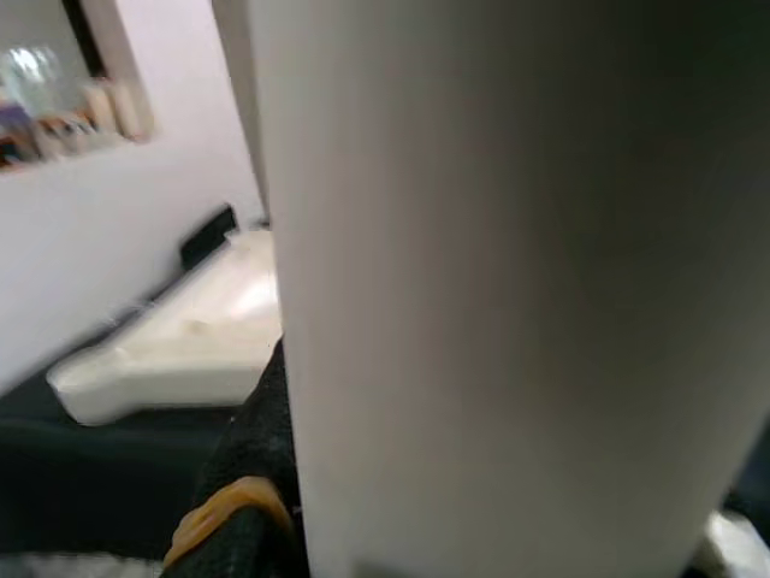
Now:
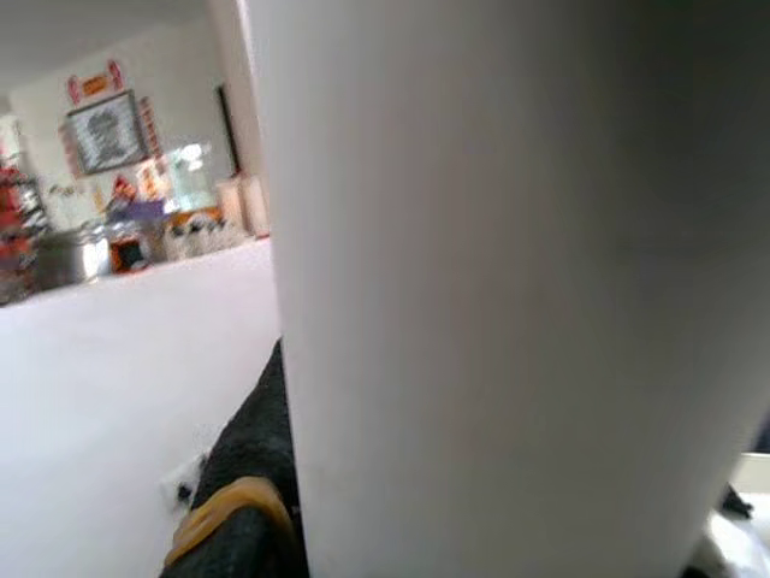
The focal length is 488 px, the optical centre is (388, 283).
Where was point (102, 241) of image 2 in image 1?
out of view
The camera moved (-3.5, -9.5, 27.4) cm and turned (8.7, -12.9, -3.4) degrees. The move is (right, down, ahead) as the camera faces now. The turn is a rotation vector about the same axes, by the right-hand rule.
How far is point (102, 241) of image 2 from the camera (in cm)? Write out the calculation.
In image 1: out of view, so can't triangulate
Estimated depth ≈ 101.8 cm
